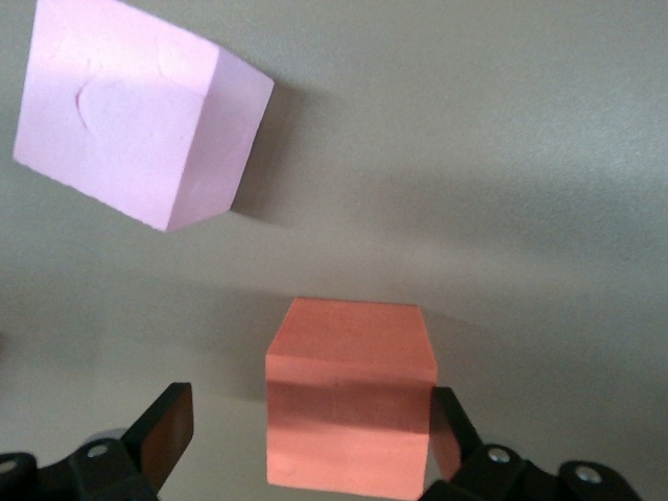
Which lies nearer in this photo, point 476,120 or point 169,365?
point 476,120

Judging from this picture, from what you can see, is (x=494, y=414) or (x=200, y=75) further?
(x=494, y=414)

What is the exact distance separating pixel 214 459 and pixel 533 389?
18.2cm

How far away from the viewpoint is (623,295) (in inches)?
7.40

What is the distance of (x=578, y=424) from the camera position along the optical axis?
0.21 metres

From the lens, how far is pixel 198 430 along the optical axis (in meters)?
0.23

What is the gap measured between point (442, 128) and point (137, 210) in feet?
0.42

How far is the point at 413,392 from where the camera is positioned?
14.5 centimetres

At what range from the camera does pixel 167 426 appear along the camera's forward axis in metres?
0.13

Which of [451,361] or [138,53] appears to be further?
[451,361]

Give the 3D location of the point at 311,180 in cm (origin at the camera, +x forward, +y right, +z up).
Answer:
(18.9, -1.2, 3.5)

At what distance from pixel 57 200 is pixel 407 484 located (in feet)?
0.69

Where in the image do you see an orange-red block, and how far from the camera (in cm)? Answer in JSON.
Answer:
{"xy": [349, 397], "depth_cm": 14.7}

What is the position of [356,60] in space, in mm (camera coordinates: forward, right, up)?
(174, 8, 84)

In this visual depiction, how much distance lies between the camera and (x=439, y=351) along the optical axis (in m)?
0.20

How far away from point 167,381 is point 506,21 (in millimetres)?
242

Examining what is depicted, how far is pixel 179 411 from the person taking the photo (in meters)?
0.14

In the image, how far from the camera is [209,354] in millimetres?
218
